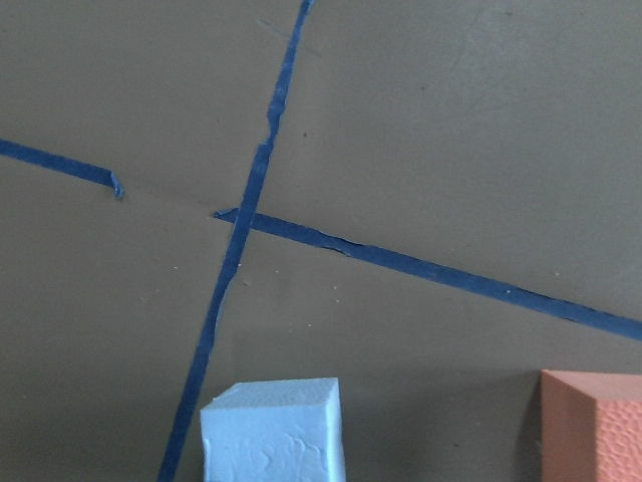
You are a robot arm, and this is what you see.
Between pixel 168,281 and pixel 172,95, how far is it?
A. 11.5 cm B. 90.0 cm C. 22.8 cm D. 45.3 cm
A
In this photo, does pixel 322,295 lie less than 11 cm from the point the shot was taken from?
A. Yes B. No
B
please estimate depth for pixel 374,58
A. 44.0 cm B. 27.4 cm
B
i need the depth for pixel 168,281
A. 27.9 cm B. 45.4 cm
A
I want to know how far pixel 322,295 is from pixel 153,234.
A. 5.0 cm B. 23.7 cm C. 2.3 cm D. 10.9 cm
D
